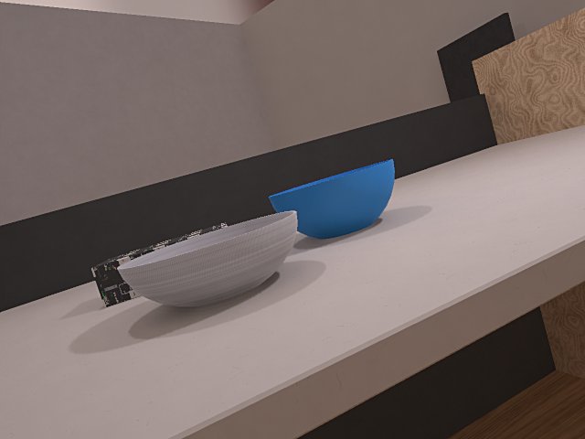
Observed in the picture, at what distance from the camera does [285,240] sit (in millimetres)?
443

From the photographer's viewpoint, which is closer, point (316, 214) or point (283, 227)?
point (283, 227)

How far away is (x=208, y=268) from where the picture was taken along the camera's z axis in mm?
397

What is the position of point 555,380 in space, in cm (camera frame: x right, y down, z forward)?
(94.5, 58.0, 161.5)

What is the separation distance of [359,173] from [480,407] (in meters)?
1.31

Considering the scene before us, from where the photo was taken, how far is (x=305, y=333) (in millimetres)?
288

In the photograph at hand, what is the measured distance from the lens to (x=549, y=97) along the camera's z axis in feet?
4.53

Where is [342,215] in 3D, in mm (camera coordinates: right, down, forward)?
(66, -5, 595)

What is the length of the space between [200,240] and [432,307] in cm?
37.2

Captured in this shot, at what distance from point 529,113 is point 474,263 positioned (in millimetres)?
1351

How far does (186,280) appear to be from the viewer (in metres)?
0.40

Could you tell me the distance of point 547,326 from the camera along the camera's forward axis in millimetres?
1652

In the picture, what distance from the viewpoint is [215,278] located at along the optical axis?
405mm

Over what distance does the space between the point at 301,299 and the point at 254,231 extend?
0.257 ft

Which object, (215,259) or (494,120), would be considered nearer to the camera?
(215,259)

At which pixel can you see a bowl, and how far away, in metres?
(214, 263), 0.397 metres

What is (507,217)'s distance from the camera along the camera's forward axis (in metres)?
0.44

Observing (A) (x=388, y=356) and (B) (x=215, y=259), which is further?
(B) (x=215, y=259)
